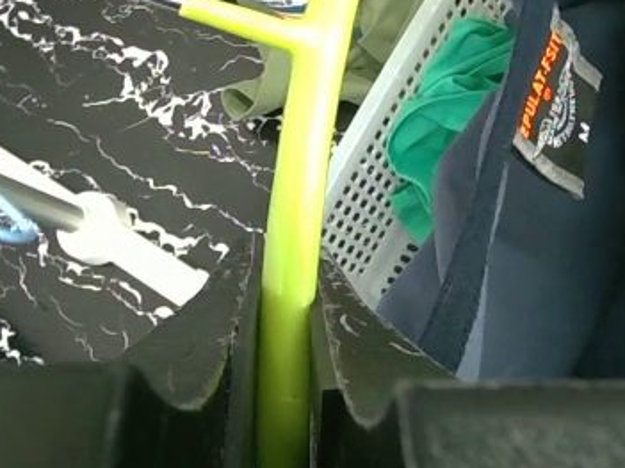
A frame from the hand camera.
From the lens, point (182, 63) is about 0.608 metres away.
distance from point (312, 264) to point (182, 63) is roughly 0.535 metres
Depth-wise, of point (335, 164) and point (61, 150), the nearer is point (335, 164).
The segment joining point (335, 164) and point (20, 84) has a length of 0.382 metres.
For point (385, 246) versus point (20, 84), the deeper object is point (20, 84).
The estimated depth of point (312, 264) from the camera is 0.110 metres.
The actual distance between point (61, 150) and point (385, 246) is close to 0.318 metres.
